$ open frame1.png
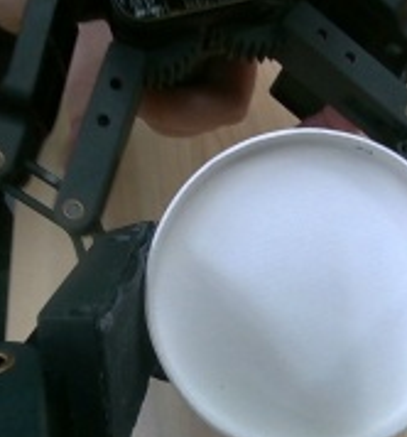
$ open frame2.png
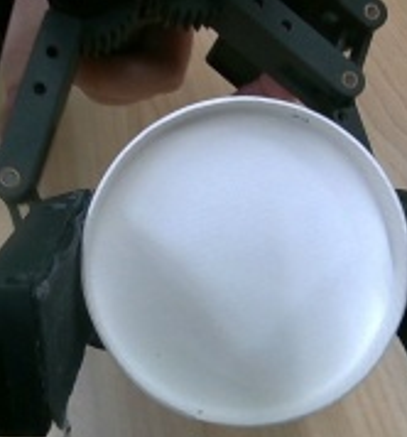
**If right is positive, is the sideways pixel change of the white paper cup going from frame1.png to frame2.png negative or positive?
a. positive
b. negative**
b. negative

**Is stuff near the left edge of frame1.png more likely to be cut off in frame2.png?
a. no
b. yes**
b. yes

